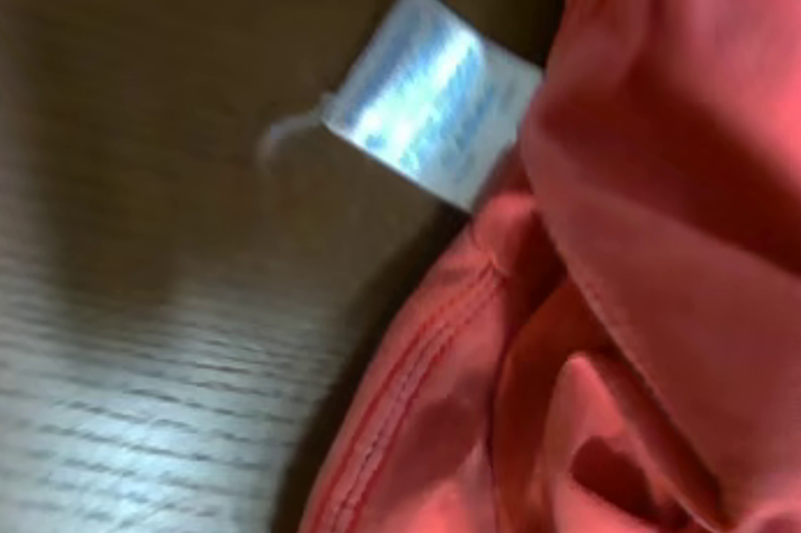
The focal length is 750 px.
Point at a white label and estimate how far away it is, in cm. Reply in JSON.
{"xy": [436, 91], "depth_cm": 15.7}
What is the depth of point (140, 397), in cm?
16.2
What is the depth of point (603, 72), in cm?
14.6
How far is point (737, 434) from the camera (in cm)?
12.9
